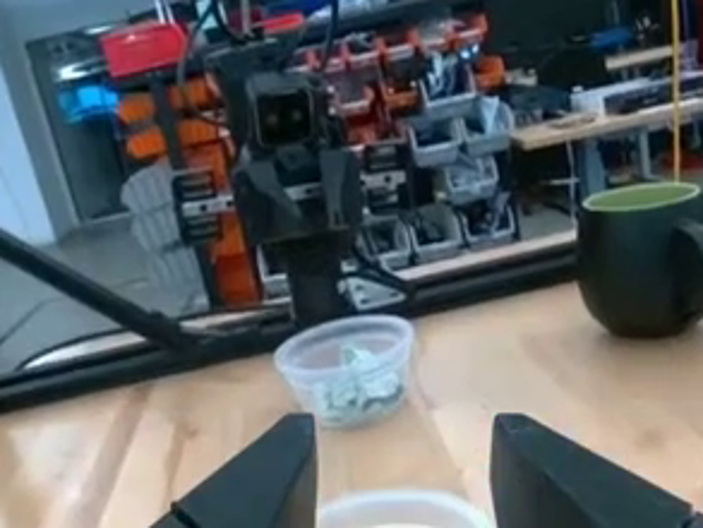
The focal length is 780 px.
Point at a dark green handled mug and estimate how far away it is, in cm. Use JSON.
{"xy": [649, 246], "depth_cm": 55.9}
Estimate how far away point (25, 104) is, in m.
5.114
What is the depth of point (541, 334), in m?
0.652
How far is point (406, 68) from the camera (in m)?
2.298
